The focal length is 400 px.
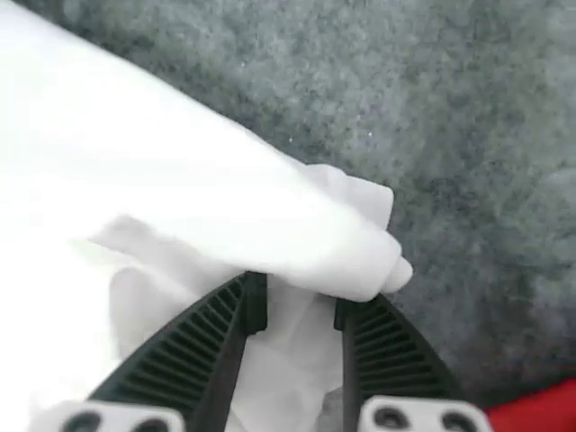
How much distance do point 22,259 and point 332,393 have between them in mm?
101

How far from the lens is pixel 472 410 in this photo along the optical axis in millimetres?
73

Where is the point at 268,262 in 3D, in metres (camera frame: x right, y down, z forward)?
(-0.008, 0.014, 0.121)

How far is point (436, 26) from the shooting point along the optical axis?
0.431 ft

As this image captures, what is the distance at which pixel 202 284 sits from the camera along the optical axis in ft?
0.407

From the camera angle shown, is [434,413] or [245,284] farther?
[245,284]

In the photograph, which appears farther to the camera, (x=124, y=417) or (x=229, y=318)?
(x=229, y=318)

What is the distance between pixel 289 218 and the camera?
122 mm

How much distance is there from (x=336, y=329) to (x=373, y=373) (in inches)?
1.28

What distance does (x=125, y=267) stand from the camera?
120mm

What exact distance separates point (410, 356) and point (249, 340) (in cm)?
5.4

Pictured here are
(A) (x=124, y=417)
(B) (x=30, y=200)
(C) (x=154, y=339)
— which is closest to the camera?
(A) (x=124, y=417)

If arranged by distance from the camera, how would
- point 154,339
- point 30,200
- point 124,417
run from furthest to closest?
point 30,200 → point 154,339 → point 124,417

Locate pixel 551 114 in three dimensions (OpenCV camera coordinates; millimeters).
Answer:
(87, -35, 139)

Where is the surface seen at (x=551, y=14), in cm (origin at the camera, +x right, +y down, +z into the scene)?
(8.6, -6.8, 13.6)

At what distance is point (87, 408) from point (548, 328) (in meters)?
0.147

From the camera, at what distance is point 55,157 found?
0.114 metres

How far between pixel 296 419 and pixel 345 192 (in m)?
0.075

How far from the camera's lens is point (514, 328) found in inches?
5.66

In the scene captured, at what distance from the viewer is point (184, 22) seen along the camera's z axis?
121 mm

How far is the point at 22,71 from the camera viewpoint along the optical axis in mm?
108

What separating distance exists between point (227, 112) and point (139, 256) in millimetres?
51

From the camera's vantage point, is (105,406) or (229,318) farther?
(229,318)
